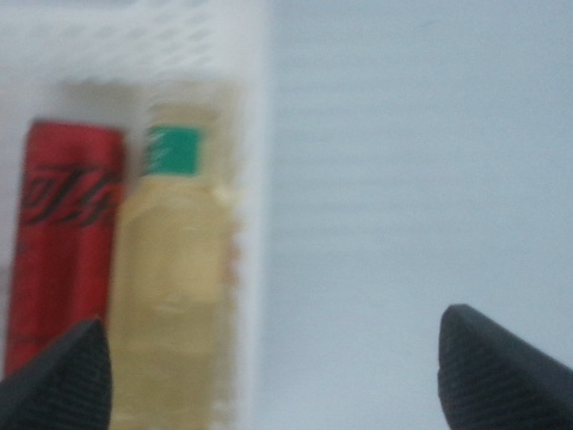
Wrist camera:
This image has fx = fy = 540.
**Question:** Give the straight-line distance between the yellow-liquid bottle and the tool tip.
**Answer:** My estimate: 189 mm.

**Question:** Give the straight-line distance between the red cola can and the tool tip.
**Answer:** My estimate: 203 mm.

